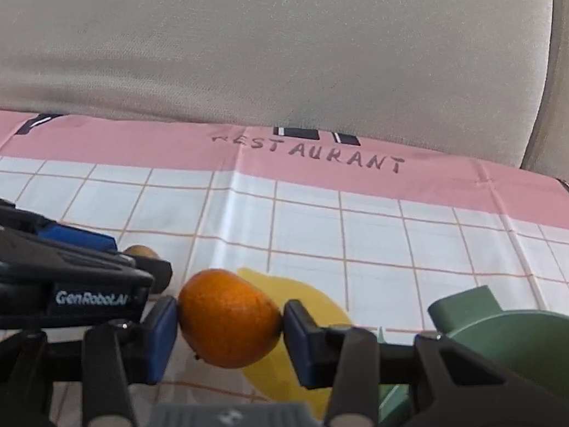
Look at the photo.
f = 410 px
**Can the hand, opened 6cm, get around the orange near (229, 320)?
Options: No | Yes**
Yes

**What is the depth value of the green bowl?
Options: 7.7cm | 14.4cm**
14.4cm

